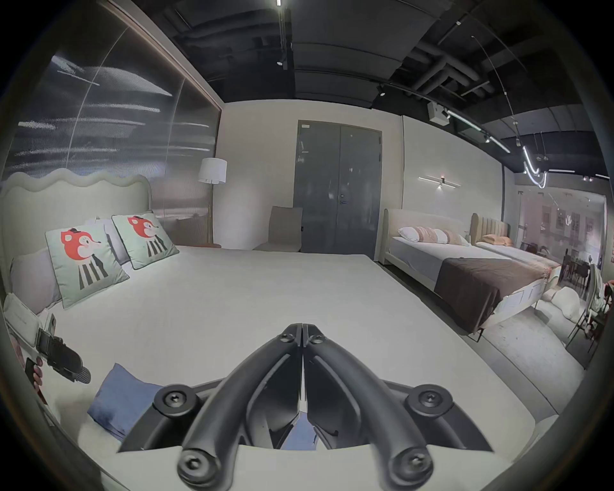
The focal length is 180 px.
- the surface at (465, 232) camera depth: 2.90 m.
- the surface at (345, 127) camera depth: 2.58 m.
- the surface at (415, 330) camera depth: 0.48 m.
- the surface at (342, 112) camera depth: 2.51 m.
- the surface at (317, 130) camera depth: 2.58 m.
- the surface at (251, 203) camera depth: 2.74 m.
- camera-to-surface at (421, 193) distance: 2.81 m.
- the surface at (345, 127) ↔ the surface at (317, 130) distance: 0.47 m.
